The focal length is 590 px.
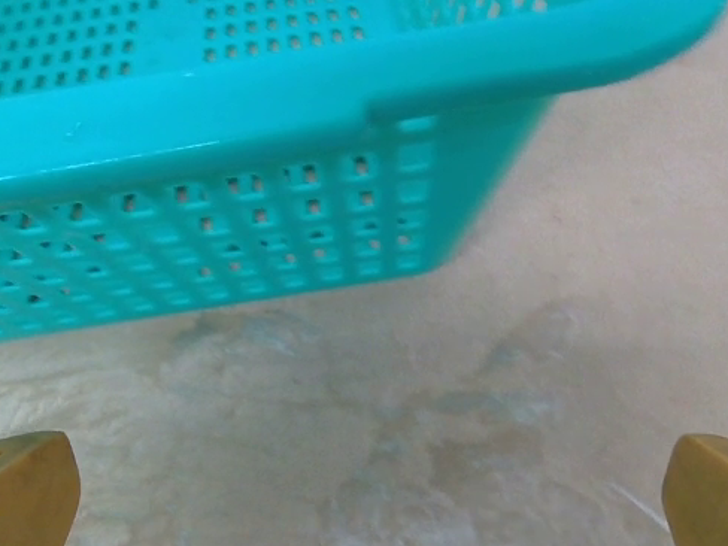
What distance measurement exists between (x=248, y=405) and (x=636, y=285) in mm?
118

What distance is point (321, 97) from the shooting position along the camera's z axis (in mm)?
72

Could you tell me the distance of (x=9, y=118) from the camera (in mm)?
73

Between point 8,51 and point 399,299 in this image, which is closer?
point 399,299

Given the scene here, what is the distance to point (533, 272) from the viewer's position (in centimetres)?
17.9

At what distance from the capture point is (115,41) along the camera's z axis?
254 mm

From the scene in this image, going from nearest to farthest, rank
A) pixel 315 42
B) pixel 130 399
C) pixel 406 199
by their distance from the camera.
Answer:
1. pixel 406 199
2. pixel 130 399
3. pixel 315 42

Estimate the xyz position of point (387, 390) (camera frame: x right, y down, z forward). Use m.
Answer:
(0.006, 0.032, 0.163)

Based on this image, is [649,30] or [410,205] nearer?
[649,30]

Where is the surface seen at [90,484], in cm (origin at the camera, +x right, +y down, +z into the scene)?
(-7.1, 5.5, 15.4)

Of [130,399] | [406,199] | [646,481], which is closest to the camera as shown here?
[406,199]

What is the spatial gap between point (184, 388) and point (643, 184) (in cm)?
16.0

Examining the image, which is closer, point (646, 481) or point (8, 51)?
point (646, 481)

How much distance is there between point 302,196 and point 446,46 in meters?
0.049

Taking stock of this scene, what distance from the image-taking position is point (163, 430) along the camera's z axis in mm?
161

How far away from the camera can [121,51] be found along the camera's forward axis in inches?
9.82

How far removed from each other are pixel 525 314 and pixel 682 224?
0.061m

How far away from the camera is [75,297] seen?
147mm

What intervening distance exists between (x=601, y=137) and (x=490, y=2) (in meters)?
0.079

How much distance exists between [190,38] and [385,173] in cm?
18.1

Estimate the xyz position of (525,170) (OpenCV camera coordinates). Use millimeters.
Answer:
(56, -35, 201)

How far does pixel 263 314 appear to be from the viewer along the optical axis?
178 mm

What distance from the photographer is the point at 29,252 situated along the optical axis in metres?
0.118
